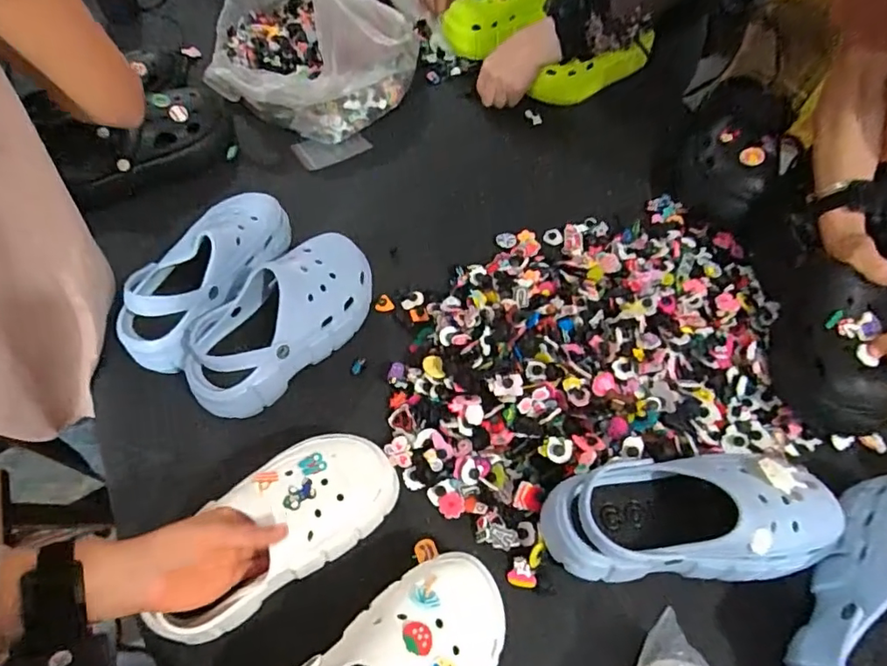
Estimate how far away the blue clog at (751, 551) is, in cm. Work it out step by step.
Endpoints: (539, 521), (844, 517)
True size ≈ 28.6 cm
Size in the image = √((844 - 539)² + (521 - 517)²) = 305 px
Focal length ≈ 540 px
Distance = focal length · true size / size in the image = 540 · 28.6 / 305 = 50.6 cm
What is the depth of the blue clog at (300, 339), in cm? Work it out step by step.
Endpoints: (194, 397), (364, 254)
True size ≈ 25.7 cm
Size in the image = √((364 - 194)² + (397 - 254)²) = 222 px
Distance = focal length · true size / size in the image = 540 · 25.7 / 222 = 62.5 cm
